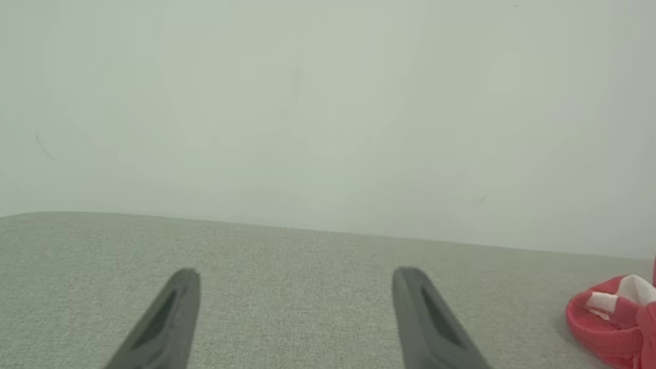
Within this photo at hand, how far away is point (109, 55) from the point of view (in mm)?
588

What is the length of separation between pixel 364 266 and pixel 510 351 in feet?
0.458

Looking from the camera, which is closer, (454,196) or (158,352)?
(158,352)

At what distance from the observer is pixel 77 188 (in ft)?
2.047

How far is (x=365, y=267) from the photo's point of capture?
0.416 m

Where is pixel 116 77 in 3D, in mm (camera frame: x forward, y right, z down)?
(595, -257, -130)

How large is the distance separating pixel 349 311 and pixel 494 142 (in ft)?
1.319

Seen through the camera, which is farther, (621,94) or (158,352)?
(621,94)

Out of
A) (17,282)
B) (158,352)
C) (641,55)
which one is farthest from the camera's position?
(641,55)

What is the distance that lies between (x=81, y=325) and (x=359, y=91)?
1.441ft

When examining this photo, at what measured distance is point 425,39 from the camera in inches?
24.36

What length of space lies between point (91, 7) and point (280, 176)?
295mm

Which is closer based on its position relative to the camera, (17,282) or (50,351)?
(50,351)

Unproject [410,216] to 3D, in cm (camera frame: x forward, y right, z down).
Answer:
(67.6, 11.4, 4.5)

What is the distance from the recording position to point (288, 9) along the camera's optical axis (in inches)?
23.45

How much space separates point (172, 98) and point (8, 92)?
0.203 m

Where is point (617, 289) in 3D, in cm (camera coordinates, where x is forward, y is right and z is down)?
(35.8, 21.3, 7.8)

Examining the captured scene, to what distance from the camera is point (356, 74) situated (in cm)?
62.1

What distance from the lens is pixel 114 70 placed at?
592 millimetres

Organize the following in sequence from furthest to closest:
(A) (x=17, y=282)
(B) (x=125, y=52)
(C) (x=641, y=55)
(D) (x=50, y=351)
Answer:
(C) (x=641, y=55) > (B) (x=125, y=52) > (A) (x=17, y=282) > (D) (x=50, y=351)

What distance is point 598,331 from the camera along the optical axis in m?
0.326

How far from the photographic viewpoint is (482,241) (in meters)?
0.695

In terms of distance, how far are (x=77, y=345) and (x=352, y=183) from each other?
43.8cm
